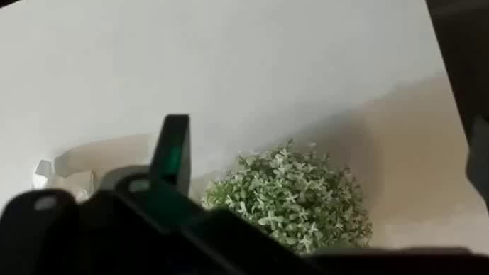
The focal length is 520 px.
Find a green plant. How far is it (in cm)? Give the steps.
Pixel: (284, 190)
Opposite edges: (236, 166), (370, 232)
Size in the image = sqrt((370 - 236)**2 + (232 - 166)**2) = 149 px
Physical size ~ 10.6 cm
Depth = focal length * physical size / size in the image = 520 * 10.6 / 149 = 37.0 cm
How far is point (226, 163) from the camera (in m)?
0.46
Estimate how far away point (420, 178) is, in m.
0.44
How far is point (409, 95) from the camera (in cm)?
42.9
